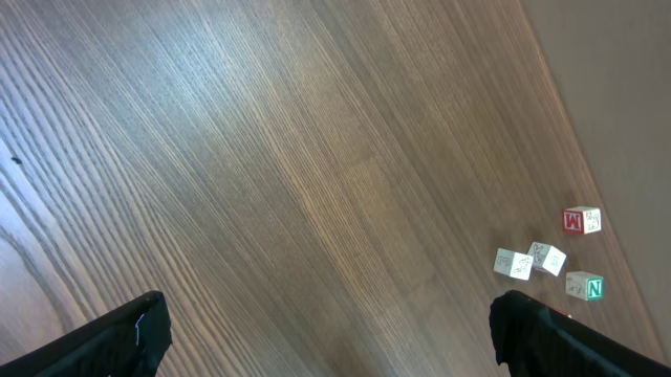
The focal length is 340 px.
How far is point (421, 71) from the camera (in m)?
0.40
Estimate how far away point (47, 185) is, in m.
0.29
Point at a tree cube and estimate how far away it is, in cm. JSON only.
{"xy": [581, 218], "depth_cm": 44.3}
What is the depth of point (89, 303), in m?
0.30
